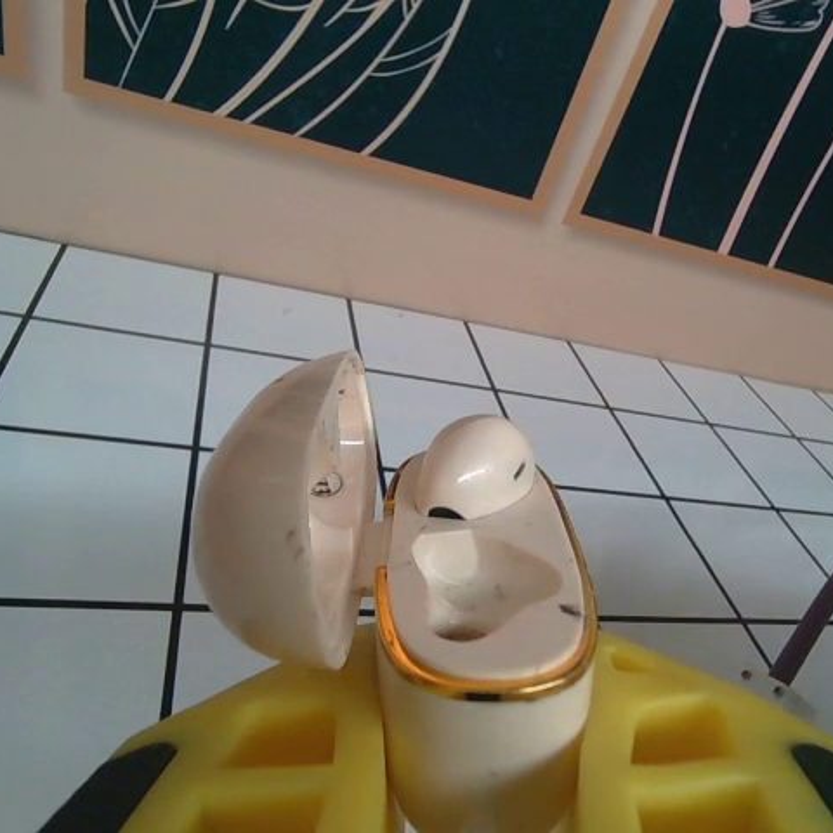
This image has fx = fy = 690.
Prompt: Could you tell me the width of the seated bud? In cm, please. (Use "NOT_FOUND" if it's out of view.)
Response: roughly 1.5 cm

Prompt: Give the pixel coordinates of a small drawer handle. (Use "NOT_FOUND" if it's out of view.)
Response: NOT_FOUND

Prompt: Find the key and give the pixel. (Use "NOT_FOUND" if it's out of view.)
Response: NOT_FOUND

Prompt: Camera-to-open beige charging case seen at column 481, row 695 range? In cm, please. (Use "NOT_FOUND" if it's out of view.)
Response: roughly 5.9 cm

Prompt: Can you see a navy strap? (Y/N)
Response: N

